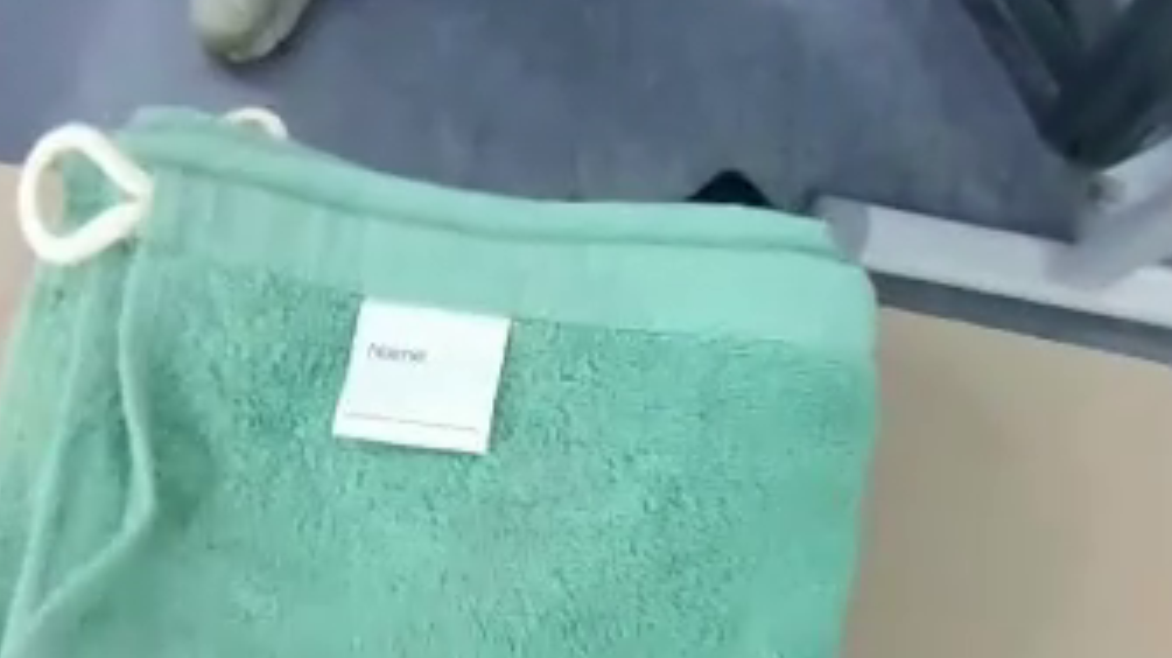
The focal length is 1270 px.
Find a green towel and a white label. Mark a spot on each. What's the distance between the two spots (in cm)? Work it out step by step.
Green towel: at (225, 635), depth ≈ 24.1 cm
White label: at (428, 365), depth ≈ 25.6 cm
Difference across the image ≈ 6.8 cm
Depth difference = 25.6 - 24.1 = 1.5 cm
Distance = sqrt(difference across the image^2 + depth difference^2) = sqrt(6.8^2 + 1.5^2) = 7.0 cm
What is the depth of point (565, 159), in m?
1.18
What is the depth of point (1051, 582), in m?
0.30
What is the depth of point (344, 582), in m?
0.25
